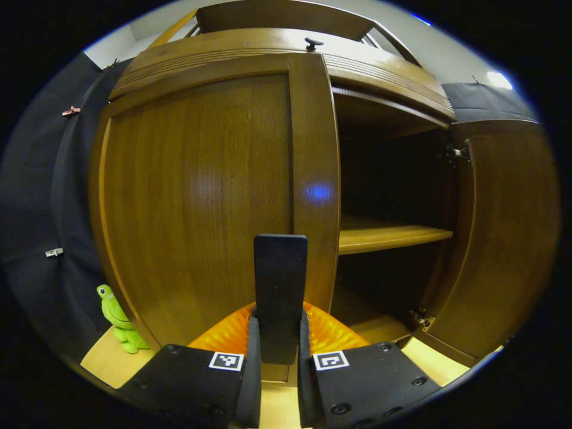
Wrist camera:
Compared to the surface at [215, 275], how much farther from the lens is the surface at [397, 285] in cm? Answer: 21.7 centimetres
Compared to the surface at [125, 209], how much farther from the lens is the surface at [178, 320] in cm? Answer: 2.9 centimetres
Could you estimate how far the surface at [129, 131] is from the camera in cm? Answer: 12.8 centimetres
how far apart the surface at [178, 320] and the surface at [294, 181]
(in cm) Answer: 22.5 centimetres
